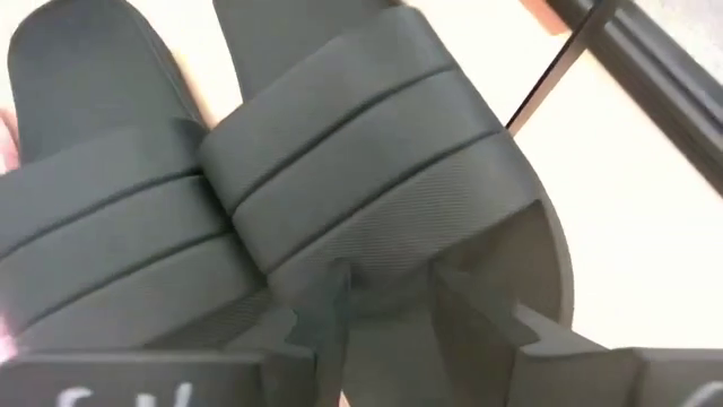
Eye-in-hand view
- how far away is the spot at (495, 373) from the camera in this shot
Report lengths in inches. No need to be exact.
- 3 inches.
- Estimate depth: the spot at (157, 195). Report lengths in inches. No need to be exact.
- 5 inches.
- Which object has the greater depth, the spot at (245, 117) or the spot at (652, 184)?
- The spot at (652, 184).
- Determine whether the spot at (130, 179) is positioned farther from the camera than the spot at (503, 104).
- Nope.
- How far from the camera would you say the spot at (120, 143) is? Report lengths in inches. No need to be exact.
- 5 inches.
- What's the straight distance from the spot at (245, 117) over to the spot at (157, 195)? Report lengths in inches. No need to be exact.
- 2 inches.
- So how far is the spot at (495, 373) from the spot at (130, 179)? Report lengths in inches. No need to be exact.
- 5 inches.
